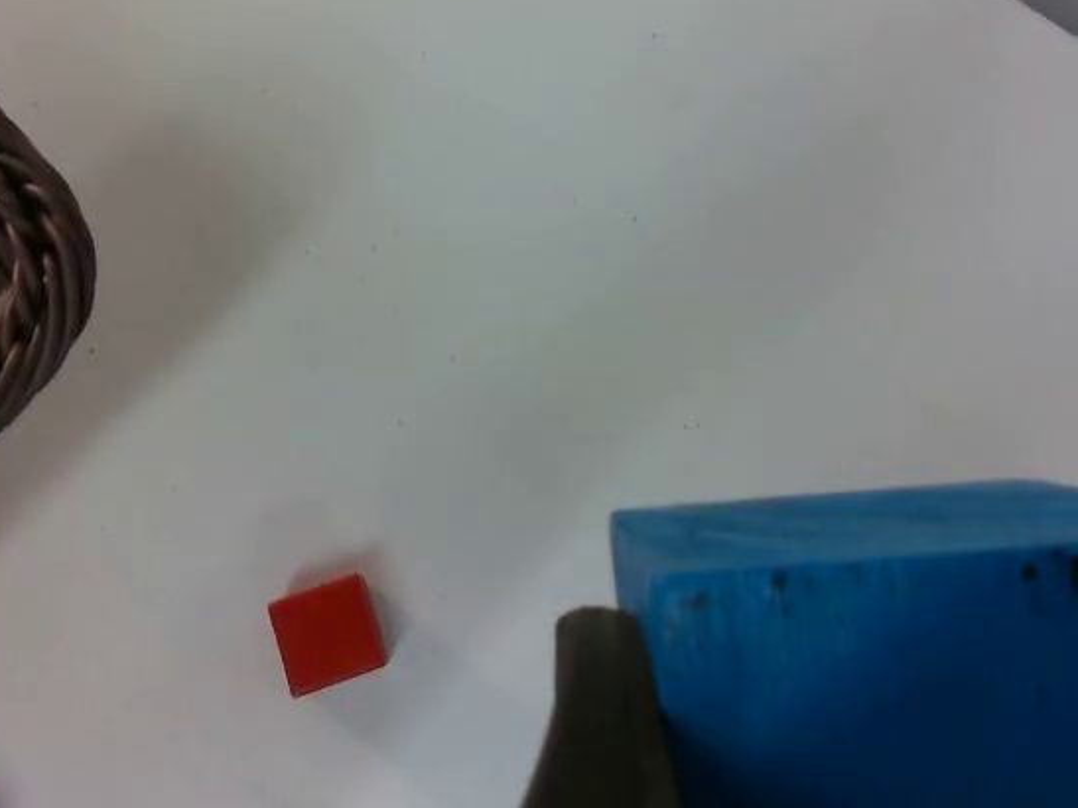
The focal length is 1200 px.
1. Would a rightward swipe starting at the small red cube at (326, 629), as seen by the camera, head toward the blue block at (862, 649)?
yes
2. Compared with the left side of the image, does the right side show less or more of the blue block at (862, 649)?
more
